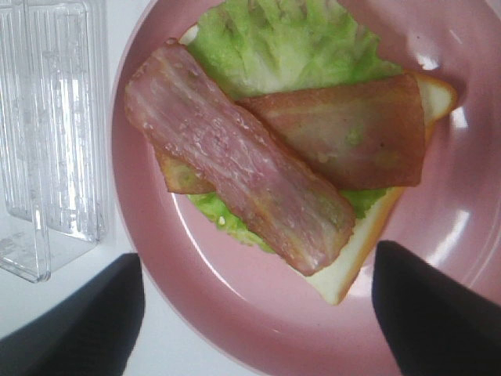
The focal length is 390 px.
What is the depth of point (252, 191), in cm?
17.9
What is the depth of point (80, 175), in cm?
29.3
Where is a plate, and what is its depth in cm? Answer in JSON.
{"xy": [237, 294], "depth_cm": 22.9}
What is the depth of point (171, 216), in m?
0.241
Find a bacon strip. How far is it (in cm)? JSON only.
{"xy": [293, 207], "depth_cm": 17.0}
